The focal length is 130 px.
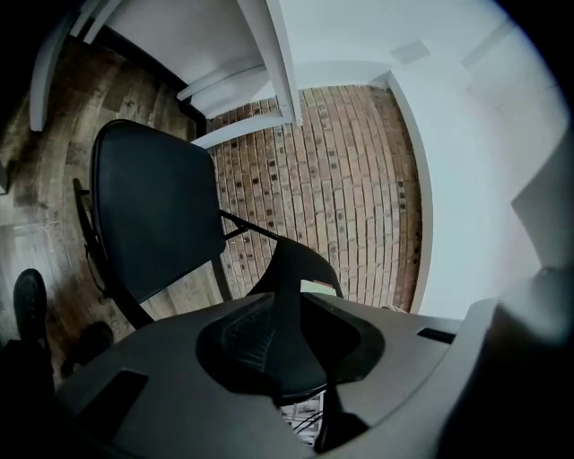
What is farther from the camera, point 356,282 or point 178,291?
point 356,282

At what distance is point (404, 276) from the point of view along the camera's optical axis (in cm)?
69.0

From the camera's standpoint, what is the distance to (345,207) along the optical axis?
0.704 metres

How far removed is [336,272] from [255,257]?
1.660ft

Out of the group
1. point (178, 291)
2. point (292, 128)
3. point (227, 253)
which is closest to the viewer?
point (178, 291)

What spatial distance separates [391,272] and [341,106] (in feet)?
3.532

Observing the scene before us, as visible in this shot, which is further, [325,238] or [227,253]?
[227,253]

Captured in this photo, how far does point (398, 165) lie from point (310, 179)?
544 millimetres

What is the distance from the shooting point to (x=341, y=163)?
0.676m

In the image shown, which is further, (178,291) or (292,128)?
(292,128)

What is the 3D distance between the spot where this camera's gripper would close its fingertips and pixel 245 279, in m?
0.854

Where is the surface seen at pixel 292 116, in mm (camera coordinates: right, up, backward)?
(32, 437, -451)

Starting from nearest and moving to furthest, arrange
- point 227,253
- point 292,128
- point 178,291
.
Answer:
point 178,291 → point 292,128 → point 227,253

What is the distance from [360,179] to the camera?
671mm

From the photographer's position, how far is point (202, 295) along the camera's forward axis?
0.734m

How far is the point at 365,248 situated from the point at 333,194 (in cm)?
36.4

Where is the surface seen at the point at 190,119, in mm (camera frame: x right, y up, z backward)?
(-664, 756, -695)

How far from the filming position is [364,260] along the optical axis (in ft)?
2.371

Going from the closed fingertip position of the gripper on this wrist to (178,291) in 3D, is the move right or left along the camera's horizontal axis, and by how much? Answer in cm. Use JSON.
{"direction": "left", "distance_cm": 57.2}

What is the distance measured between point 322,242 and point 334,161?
456mm

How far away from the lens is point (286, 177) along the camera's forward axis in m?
0.732

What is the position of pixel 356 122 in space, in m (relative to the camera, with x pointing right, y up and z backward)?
(0.421, 0.611, -0.627)

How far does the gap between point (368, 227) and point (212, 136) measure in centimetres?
93.5

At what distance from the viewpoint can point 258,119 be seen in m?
0.484

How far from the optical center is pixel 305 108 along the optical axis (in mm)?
659

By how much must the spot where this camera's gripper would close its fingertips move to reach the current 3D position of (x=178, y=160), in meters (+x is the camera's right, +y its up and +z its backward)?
(-0.293, 0.232, -0.178)

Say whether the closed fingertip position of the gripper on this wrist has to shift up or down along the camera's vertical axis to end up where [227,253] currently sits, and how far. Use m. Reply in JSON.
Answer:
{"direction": "down", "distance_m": 0.126}
